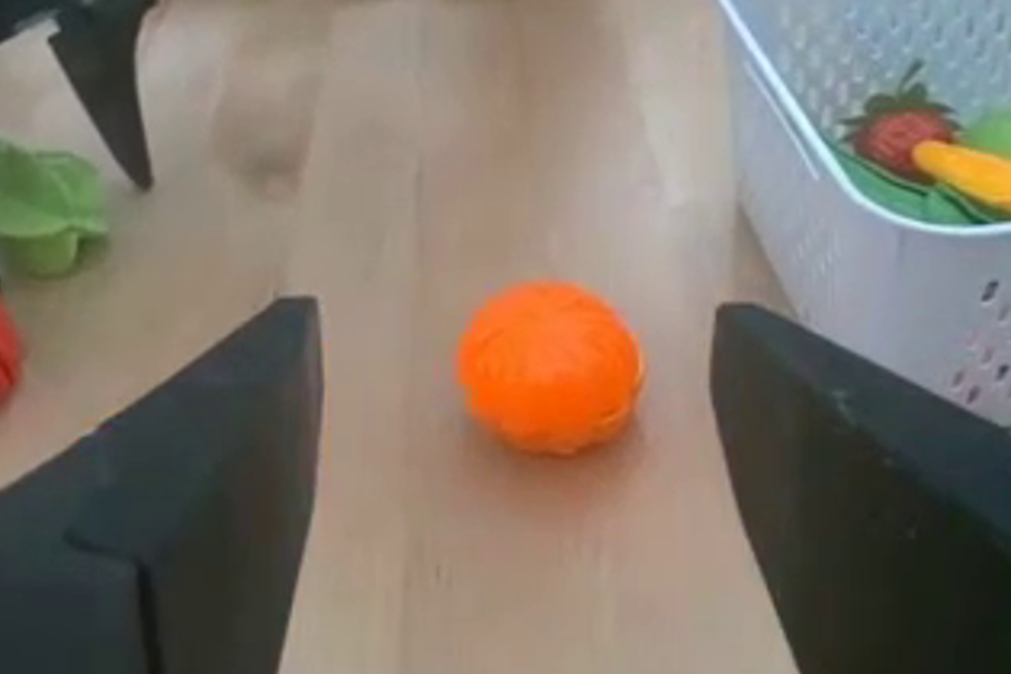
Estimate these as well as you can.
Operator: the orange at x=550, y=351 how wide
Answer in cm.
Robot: ~5 centimetres
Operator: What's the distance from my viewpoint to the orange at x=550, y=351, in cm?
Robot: ~29 centimetres
